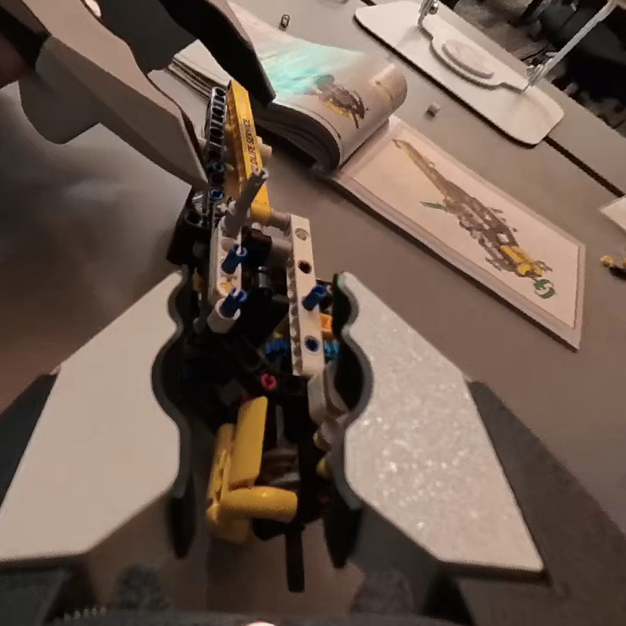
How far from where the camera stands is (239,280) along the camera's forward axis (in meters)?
0.15

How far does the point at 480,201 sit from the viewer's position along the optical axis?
375 millimetres

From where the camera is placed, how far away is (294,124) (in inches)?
11.70

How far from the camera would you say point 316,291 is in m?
0.16

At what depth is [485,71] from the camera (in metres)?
0.52

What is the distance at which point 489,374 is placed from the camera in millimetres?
269

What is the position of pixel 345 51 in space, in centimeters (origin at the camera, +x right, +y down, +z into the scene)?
(2.2, -20.1, 38.1)

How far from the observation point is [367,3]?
1.801 ft

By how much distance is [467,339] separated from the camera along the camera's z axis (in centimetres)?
27.9

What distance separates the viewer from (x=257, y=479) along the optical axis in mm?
140

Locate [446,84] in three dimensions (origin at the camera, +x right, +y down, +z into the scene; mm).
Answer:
(124, -219, 486)
